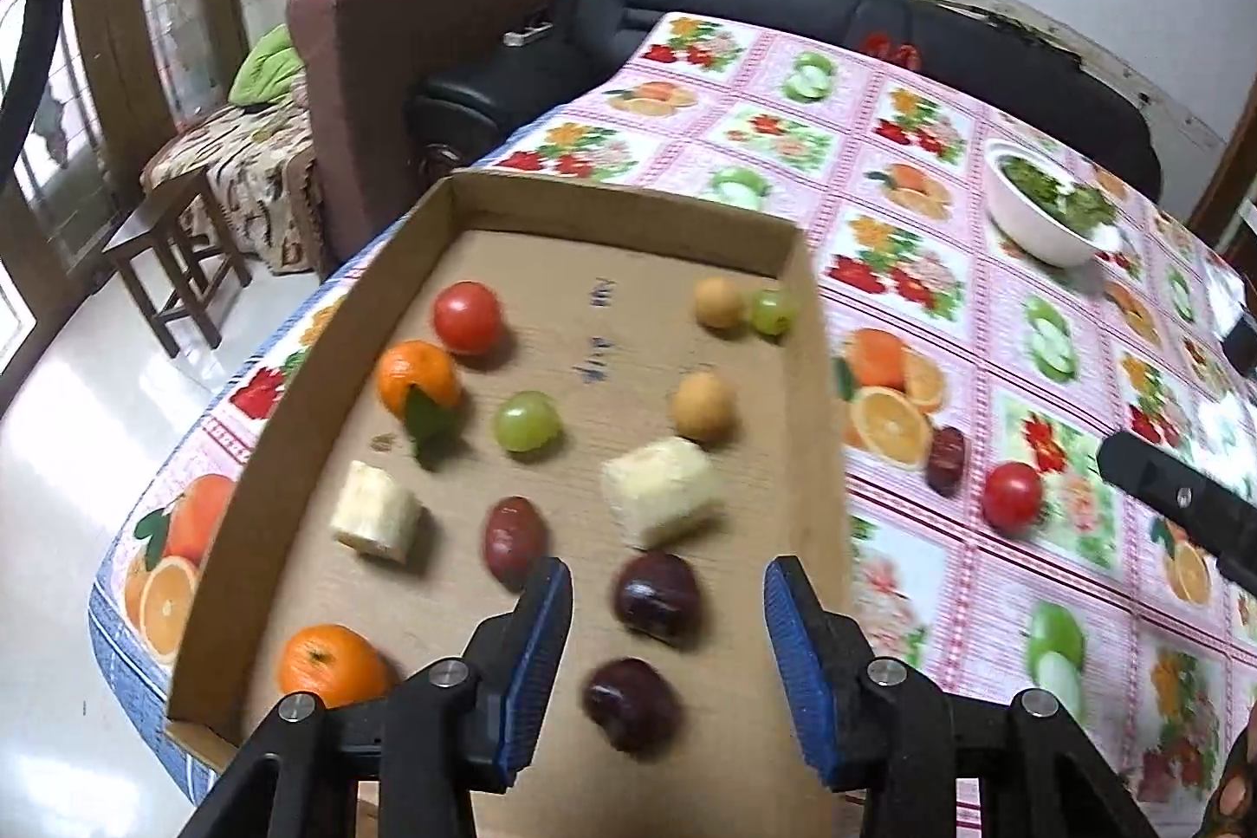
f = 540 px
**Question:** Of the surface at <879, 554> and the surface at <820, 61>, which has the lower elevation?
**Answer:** The surface at <879, 554>

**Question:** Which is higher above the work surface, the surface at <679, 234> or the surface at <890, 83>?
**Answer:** The surface at <890, 83>

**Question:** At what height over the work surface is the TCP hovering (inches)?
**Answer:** Approximately 2.5 inches

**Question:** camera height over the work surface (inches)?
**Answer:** Approximately 7.6 inches

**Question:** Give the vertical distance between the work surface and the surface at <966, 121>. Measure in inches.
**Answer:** Approximately 1.6 inches

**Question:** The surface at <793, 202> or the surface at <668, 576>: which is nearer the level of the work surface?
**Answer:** The surface at <793, 202>

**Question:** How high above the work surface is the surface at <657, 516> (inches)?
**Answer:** Approximately 1.2 inches

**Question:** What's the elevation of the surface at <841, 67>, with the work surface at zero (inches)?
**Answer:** Approximately 1.8 inches

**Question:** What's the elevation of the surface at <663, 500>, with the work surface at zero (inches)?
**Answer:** Approximately 1.3 inches

